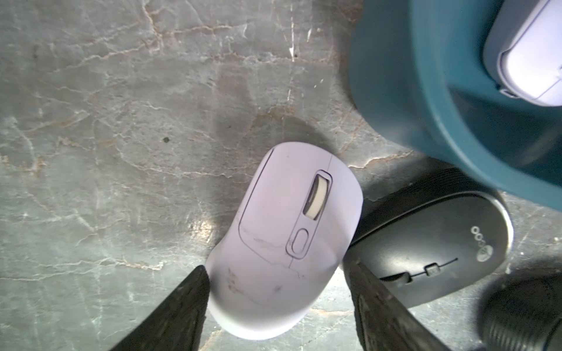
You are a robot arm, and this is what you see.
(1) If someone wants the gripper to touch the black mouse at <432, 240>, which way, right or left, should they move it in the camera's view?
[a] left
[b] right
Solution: b
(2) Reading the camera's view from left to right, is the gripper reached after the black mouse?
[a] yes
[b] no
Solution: b
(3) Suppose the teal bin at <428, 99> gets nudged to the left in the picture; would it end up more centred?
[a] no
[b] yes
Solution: b
